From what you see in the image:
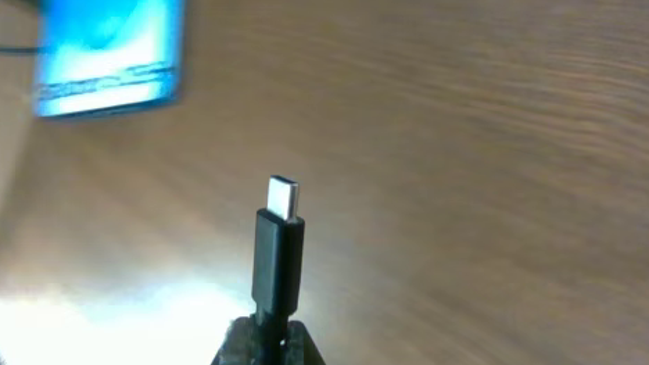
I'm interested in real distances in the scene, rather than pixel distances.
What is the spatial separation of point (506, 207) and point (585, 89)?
0.085 meters

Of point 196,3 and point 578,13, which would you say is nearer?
point 578,13

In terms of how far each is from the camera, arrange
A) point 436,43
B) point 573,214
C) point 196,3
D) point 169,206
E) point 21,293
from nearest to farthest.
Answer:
1. point 573,214
2. point 436,43
3. point 169,206
4. point 196,3
5. point 21,293

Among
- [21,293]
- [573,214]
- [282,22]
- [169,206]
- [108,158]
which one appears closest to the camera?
[573,214]

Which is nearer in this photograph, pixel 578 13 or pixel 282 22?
pixel 578 13

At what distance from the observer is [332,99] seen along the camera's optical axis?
1.298ft

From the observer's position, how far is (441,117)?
1.108ft

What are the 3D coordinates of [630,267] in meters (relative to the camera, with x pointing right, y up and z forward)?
(0.166, -0.046, 0.263)

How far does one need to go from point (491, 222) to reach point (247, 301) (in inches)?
8.59

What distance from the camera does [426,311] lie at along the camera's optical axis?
317mm

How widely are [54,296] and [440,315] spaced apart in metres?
0.537

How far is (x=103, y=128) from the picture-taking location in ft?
1.979

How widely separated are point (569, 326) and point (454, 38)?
20.7 centimetres

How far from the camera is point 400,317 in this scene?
32.6 cm

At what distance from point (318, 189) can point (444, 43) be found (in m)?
0.150

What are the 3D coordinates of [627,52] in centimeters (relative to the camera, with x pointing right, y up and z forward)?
(17.8, 7.7, 28.3)

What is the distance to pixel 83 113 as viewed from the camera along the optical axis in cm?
18.2

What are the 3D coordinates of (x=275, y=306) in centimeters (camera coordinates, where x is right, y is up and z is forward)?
(-1.0, -2.6, 9.3)

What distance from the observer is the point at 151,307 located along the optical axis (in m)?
0.474

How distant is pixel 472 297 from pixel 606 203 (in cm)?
9.5

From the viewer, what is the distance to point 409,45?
364 mm

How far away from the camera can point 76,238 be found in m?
0.585

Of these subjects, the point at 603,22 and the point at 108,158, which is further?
the point at 108,158
